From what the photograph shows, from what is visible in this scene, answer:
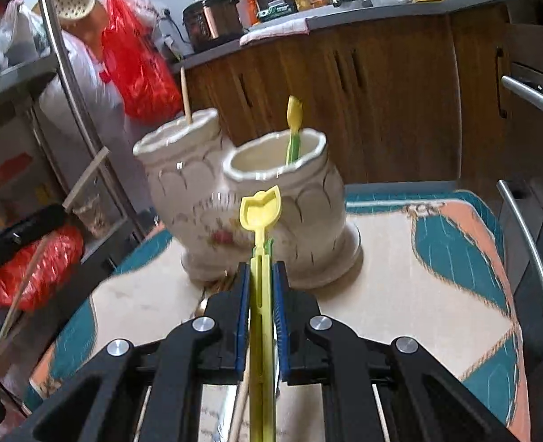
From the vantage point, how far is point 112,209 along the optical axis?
0.578 meters

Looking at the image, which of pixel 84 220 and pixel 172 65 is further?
pixel 172 65

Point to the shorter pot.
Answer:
(284,188)

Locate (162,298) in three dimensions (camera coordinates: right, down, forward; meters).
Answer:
(-0.116, 0.085, 0.272)

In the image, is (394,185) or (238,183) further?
(394,185)

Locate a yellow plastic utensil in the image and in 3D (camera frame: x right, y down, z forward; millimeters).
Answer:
[262, 233], at (-5, 6, 137)

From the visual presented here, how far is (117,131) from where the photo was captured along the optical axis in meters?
0.807

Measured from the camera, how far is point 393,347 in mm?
68

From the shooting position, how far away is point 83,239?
0.547 metres

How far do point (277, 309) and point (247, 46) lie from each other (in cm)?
107.9

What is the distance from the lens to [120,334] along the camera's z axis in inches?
9.45

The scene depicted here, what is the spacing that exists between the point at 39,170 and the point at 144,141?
632mm

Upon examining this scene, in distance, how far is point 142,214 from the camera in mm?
1026

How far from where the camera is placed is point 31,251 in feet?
1.323

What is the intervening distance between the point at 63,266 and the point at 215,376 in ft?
1.762

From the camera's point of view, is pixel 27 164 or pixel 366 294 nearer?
pixel 366 294

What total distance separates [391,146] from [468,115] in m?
0.345

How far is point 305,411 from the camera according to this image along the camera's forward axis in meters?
0.147

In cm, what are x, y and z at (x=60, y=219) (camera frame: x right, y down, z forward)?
(-13.7, 0.1, 14.1)
